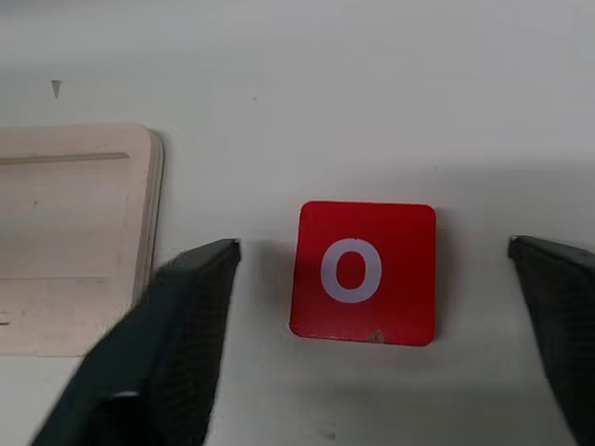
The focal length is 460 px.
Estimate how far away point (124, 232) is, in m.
0.124
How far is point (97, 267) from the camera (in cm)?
12.2
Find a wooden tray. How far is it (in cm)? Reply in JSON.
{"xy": [59, 199], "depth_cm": 13.1}
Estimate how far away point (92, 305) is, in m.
0.119
